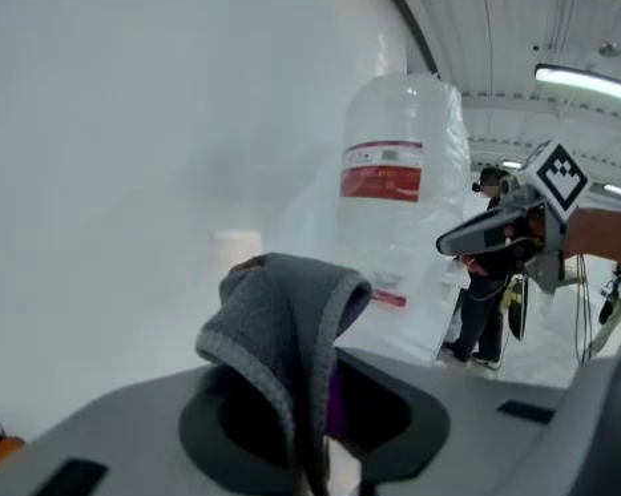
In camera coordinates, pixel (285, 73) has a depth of 47.0 centimeters.
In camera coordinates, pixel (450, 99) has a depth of 27.4 centimeters.
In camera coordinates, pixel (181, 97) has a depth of 31.6 centimeters.
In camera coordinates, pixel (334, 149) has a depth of 68.9 centimeters.
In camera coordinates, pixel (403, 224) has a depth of 32.0 centimeters.
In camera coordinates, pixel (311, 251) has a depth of 70.8 centimeters.
